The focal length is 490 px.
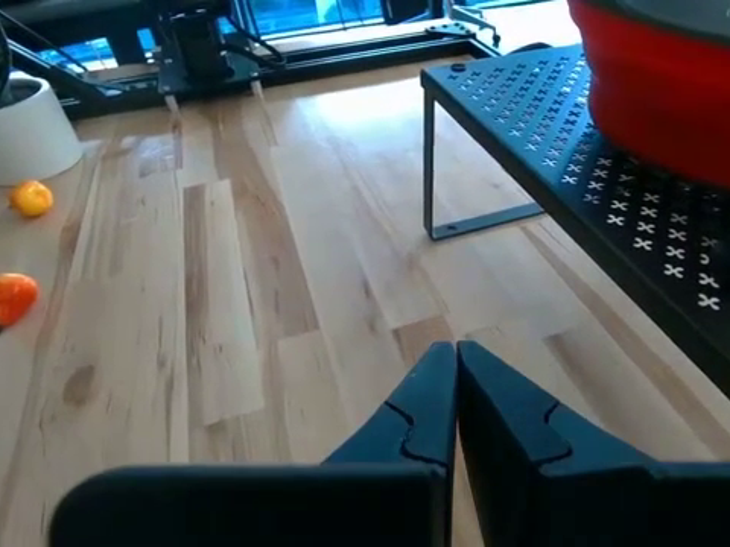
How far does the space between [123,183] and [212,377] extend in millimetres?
288

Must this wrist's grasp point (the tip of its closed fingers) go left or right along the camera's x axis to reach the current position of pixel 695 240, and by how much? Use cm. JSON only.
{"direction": "right", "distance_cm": 9.9}

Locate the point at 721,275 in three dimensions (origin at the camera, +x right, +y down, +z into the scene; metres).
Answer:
(0.120, 0.001, 0.154)

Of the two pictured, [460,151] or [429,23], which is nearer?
[460,151]

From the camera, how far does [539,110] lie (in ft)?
0.846

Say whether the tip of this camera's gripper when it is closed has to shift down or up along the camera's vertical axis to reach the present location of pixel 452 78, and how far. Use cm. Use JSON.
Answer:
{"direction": "up", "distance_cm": 14.0}

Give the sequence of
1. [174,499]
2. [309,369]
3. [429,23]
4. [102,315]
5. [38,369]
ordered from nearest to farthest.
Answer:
[174,499]
[309,369]
[38,369]
[102,315]
[429,23]

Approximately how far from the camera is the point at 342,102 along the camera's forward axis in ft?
2.039

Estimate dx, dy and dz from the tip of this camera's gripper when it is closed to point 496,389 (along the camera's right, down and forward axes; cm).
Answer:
(0.0, 0.0, -3.0)

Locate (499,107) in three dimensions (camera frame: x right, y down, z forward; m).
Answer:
(0.074, -0.092, 0.265)

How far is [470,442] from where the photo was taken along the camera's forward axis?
0.087 metres

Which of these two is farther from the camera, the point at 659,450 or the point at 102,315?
the point at 102,315

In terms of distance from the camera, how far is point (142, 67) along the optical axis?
755mm

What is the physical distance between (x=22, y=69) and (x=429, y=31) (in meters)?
0.530

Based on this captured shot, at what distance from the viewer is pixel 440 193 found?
450 mm

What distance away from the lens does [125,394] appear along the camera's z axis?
1.045ft

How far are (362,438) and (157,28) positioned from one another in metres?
1.021

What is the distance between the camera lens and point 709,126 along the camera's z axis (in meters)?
0.158

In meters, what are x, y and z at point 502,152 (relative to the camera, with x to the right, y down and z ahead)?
(0.068, -0.059, 0.236)

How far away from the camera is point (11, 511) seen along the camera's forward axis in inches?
10.63

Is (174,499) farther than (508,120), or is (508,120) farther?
(508,120)

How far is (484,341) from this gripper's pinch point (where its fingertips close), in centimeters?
21.9

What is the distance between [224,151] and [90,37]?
0.525 m

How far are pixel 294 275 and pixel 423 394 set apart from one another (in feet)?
1.031

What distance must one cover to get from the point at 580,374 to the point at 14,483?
1.056 ft

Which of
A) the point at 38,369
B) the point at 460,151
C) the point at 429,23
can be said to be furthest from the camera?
the point at 429,23

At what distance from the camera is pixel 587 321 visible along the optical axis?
0.318 metres
